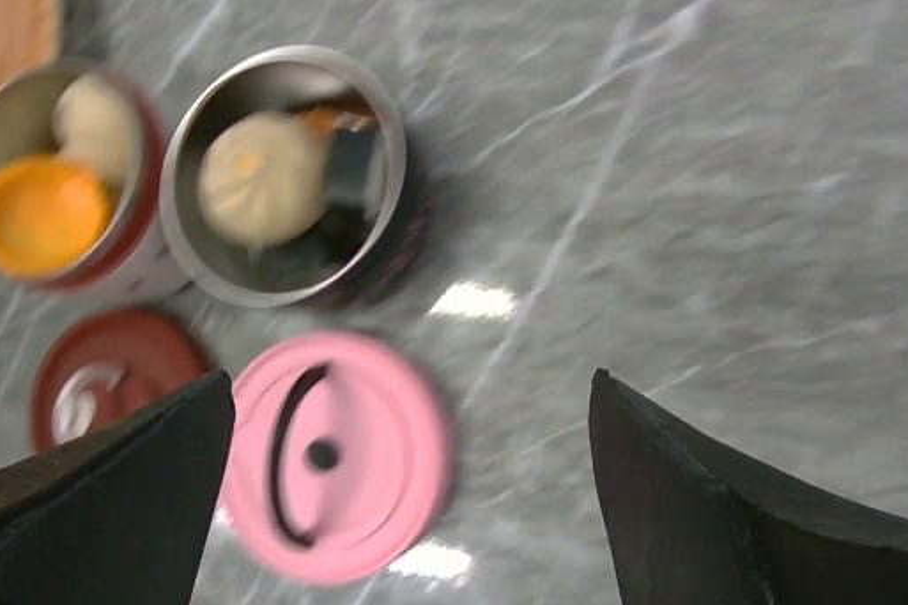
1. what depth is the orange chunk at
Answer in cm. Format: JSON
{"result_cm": 34.2}
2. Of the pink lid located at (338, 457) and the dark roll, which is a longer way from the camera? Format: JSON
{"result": "pink lid"}
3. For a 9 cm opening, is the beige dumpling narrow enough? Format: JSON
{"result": true}
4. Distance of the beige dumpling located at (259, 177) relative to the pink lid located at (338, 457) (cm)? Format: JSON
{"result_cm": 13.9}
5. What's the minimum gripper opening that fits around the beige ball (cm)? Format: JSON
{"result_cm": 3.8}
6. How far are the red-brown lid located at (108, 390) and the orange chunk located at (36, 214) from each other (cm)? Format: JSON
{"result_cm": 10.0}
